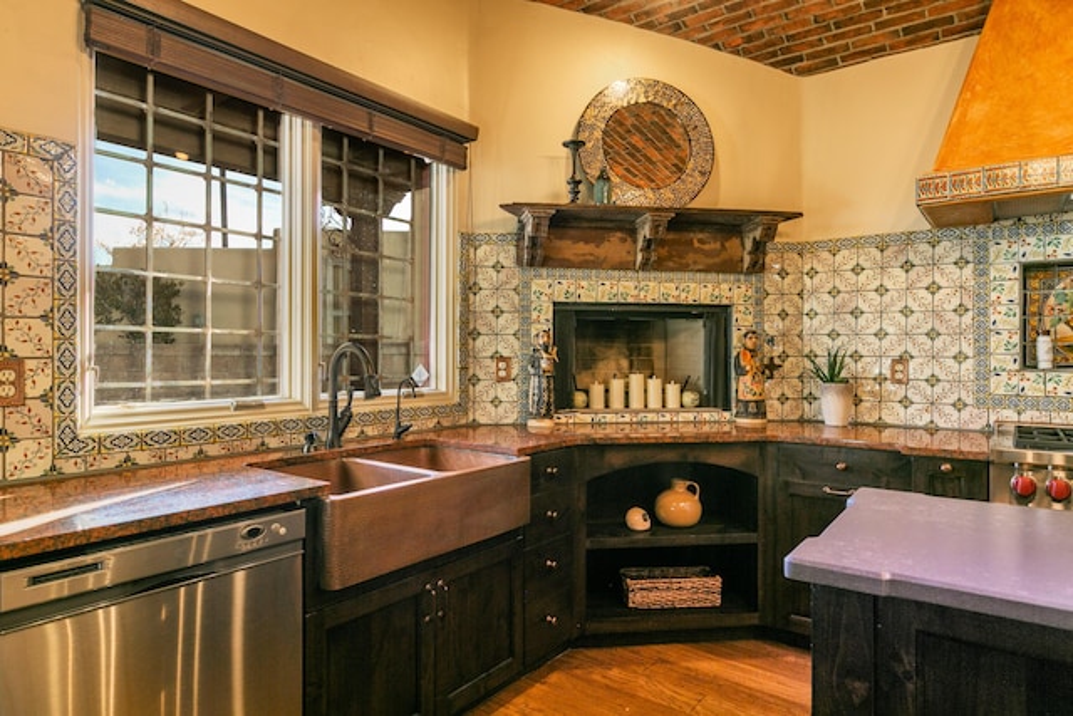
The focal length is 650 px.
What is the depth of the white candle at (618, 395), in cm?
337.2
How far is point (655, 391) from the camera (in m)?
3.404
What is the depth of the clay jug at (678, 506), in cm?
301.0
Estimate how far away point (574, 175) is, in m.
3.162
